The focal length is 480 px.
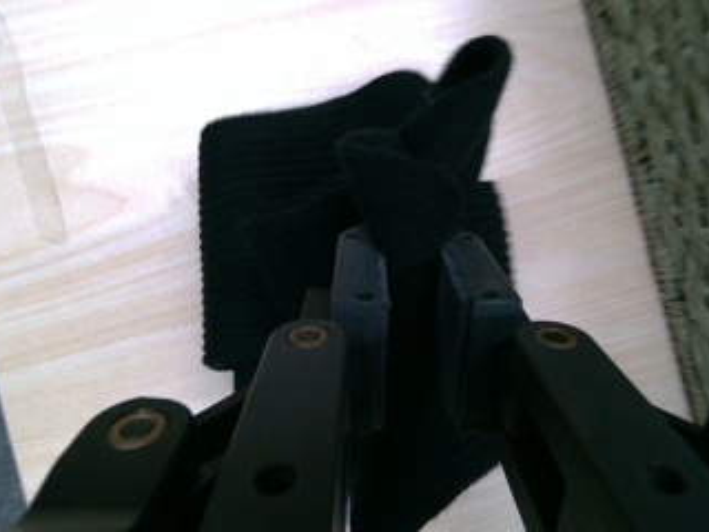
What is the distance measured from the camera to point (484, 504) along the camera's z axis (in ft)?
0.575

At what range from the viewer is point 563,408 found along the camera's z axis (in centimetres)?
6.0

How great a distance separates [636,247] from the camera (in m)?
0.179

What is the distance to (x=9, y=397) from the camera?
0.174 m

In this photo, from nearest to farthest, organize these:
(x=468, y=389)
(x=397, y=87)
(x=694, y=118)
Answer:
1. (x=468, y=389)
2. (x=694, y=118)
3. (x=397, y=87)

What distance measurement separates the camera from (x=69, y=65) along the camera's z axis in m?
0.178

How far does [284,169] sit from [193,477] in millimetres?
121

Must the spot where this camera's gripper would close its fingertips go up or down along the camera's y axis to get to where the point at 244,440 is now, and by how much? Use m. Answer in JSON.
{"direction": "down", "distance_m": 0.018}

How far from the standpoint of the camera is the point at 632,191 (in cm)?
17.8

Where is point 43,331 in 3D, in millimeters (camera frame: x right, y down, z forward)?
(-111, 23, 175)

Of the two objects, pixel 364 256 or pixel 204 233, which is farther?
pixel 204 233

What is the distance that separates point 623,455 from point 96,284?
17.5cm

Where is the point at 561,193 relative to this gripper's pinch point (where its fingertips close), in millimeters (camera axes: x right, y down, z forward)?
(65, -29, 68)

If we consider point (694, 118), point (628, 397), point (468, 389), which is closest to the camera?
point (628, 397)

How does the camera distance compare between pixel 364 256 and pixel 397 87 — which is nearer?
pixel 364 256

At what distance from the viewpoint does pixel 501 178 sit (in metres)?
0.179

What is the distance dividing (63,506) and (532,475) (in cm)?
6.0

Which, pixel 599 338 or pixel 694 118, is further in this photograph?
pixel 599 338

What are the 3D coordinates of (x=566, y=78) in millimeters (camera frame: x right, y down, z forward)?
(81, -72, 180)

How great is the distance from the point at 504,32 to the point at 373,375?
0.507 ft

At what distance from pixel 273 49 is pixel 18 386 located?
152 millimetres

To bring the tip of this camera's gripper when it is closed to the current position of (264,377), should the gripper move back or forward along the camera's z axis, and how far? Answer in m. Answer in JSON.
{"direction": "back", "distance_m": 0.044}

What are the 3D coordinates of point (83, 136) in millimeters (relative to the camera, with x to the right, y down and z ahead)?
(-98, -47, 177)

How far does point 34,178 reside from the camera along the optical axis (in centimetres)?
17.7

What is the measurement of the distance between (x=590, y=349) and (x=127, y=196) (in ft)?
0.533

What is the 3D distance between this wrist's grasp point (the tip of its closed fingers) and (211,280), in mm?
84

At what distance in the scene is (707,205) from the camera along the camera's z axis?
0.144m
